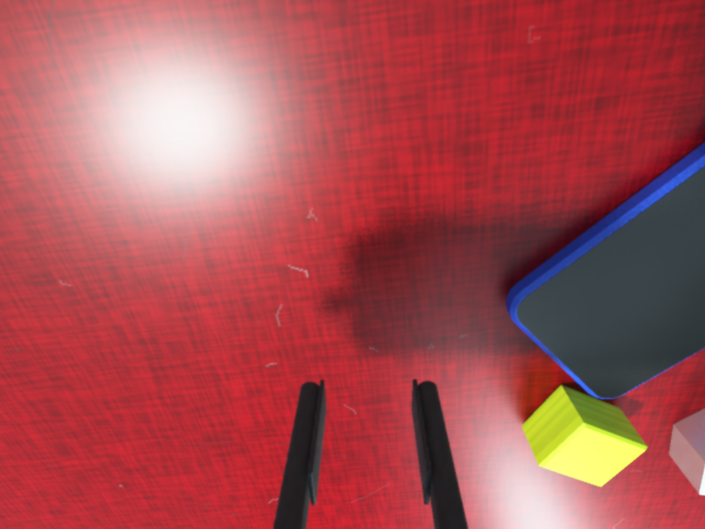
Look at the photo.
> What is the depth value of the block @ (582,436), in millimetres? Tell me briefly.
Seen from the camera, the block @ (582,436) lies at a depth of 157 millimetres.
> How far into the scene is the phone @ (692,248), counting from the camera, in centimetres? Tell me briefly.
The depth of the phone @ (692,248) is 13.3 centimetres.
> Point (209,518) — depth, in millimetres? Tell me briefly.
Point (209,518) lies at roughly 224 millimetres from the camera.
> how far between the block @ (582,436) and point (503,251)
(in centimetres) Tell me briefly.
Measured in 3D, the distance from the block @ (582,436) to point (503,251) is 8.2 centimetres.
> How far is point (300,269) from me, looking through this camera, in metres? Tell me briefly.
Point (300,269) sits 0.148 metres from the camera.
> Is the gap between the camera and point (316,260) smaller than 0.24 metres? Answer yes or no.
Yes
